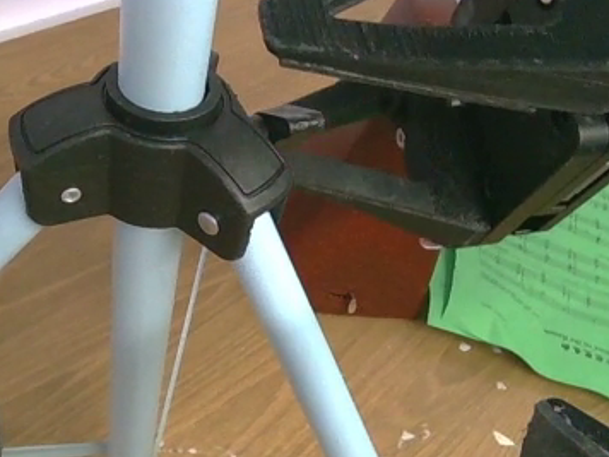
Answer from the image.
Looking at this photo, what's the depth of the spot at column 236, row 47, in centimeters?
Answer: 61.0
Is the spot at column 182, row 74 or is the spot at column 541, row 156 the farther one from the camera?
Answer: spot at column 541, row 156
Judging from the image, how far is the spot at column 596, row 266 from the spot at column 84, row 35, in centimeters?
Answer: 45.8
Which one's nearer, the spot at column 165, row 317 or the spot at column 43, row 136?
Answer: spot at column 43, row 136
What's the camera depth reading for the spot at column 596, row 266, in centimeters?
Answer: 52.1
